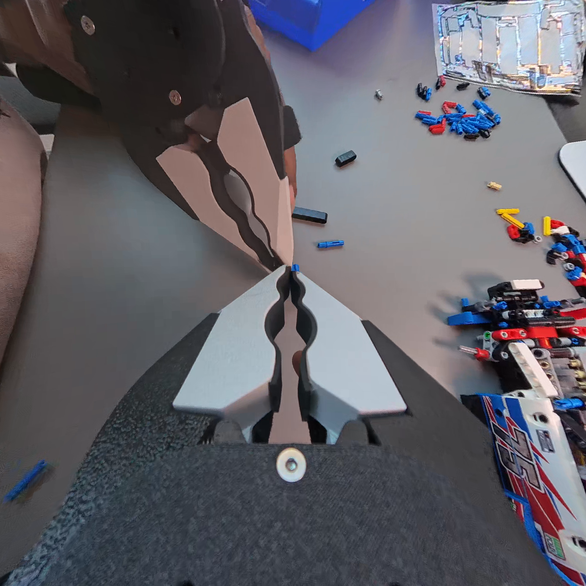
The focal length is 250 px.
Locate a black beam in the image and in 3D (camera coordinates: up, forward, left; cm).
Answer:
[308, 215], at (7.3, 23.2, -1.5)

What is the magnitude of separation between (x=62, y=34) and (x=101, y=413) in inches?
10.82

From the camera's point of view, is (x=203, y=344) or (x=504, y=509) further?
(x=203, y=344)

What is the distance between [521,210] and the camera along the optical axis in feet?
0.87

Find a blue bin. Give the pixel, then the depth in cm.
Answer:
(306, 19), 27.8 cm

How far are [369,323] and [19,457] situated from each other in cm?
24.0

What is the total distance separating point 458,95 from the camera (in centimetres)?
31.4

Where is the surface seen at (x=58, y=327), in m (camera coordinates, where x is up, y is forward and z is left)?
(-0.026, 0.188, 0.179)

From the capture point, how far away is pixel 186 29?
0.344ft

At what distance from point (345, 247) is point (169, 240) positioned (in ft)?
0.52

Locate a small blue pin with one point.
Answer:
(295, 267)

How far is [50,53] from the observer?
0.20 meters

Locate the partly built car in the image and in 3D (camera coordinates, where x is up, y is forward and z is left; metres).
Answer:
[536,364], at (-0.050, 0.173, -0.172)

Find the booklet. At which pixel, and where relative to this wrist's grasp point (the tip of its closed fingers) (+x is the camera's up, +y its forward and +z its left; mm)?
[507, 45], offset (330, 189, -297)

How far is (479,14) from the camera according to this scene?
0.35 metres

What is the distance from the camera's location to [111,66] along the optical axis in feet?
0.38

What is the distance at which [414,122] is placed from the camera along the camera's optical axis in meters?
0.29

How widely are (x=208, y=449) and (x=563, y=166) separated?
0.45m

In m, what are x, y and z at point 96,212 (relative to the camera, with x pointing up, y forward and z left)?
(0.072, 0.219, 0.175)

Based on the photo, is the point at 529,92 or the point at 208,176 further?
the point at 529,92

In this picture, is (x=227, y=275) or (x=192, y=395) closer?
(x=192, y=395)

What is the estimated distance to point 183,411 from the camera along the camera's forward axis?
0.06 meters
